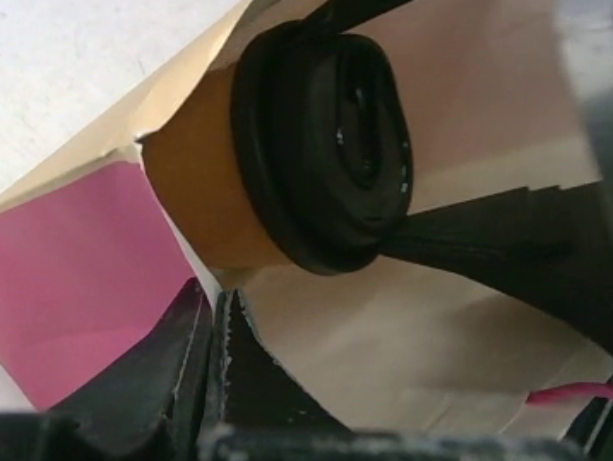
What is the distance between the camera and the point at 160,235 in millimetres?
124

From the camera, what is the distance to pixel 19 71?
46.1 cm

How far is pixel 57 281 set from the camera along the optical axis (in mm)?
156

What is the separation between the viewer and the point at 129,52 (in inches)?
19.47

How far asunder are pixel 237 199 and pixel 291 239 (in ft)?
0.07

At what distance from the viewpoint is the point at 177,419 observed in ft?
0.25

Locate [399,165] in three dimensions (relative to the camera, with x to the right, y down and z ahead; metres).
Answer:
(0.032, -0.023, 0.241)

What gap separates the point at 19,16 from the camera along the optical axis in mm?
485

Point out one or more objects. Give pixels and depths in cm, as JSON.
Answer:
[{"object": "cup", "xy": [321, 153], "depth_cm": 20.5}]

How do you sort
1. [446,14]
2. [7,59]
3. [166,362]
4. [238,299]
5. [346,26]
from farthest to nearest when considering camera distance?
[7,59]
[446,14]
[346,26]
[238,299]
[166,362]

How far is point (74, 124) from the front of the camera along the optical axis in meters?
0.45

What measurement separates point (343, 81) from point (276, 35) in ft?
0.09

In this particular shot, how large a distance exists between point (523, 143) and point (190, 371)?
0.653 feet

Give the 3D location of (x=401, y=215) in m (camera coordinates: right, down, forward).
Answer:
(0.032, -0.005, 0.235)

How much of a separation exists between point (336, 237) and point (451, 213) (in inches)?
1.56

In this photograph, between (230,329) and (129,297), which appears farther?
(129,297)

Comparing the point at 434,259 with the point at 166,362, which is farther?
the point at 434,259

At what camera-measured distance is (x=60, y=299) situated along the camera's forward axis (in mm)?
160
